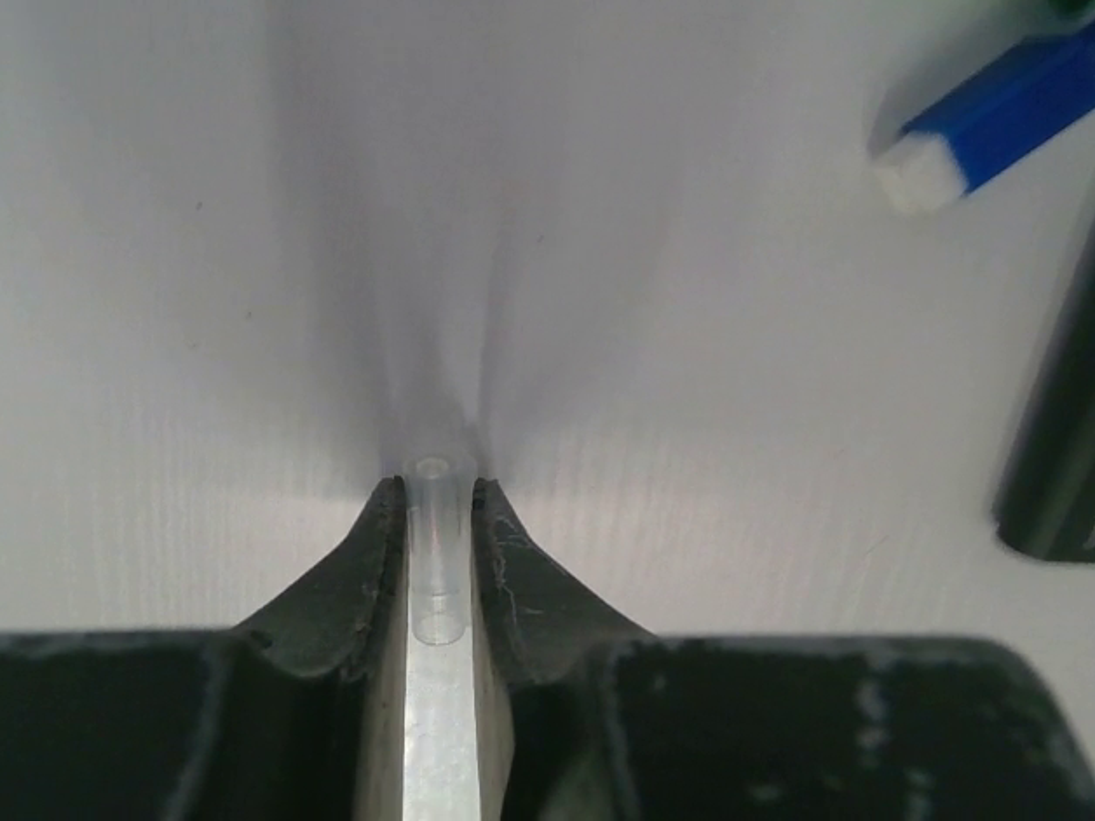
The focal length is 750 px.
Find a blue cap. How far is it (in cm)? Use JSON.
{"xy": [1019, 103], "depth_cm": 11.5}
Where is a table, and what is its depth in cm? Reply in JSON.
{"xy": [54, 246], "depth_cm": 13.2}
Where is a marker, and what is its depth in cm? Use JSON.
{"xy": [1094, 419], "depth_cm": 13.7}
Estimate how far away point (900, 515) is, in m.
0.156
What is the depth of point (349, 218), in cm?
13.1
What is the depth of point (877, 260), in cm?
13.5
